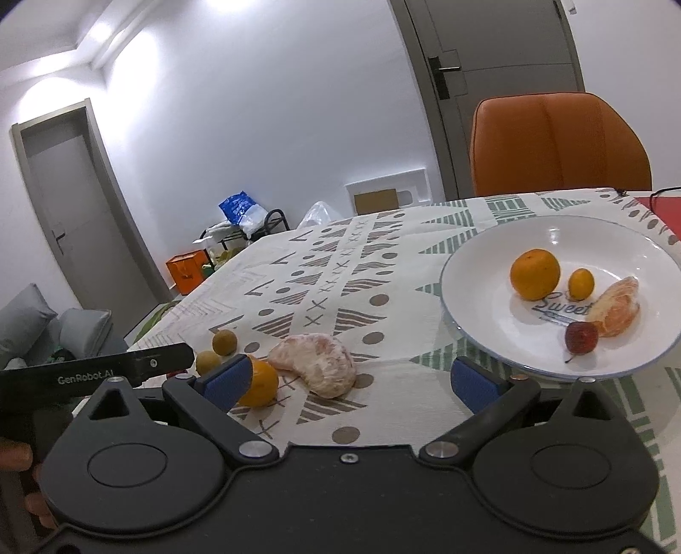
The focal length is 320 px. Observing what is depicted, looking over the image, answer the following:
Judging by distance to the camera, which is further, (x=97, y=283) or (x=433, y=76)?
(x=97, y=283)

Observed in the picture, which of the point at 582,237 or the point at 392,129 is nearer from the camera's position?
the point at 582,237

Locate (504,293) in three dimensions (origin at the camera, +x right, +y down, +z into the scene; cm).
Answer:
(13.0, 1.0, 24.6)

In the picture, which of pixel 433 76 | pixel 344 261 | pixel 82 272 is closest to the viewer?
pixel 344 261

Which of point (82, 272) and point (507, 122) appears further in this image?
point (82, 272)

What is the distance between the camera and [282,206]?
6.428 feet

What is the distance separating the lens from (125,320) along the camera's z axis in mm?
2209

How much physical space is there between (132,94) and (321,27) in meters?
1.66

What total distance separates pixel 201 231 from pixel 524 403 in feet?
8.32

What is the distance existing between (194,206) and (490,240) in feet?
7.74

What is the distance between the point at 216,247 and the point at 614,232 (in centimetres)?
216.9

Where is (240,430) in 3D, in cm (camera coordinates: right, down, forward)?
(-2.4, 3.3, 6.2)

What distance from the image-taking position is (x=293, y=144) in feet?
5.63

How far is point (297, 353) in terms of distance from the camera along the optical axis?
25.2cm

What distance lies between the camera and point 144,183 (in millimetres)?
2178

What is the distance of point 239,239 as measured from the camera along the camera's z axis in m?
2.06

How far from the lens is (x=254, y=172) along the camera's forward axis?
1.88 meters

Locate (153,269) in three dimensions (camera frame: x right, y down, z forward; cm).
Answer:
(-172.7, -10.6, 240.1)

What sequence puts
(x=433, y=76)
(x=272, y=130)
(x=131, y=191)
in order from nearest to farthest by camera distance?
(x=433, y=76) → (x=272, y=130) → (x=131, y=191)

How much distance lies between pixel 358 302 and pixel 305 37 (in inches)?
67.51

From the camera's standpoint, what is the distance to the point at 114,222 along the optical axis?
215.0 cm

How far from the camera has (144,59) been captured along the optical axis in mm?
1566

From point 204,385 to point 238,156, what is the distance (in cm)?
205.6
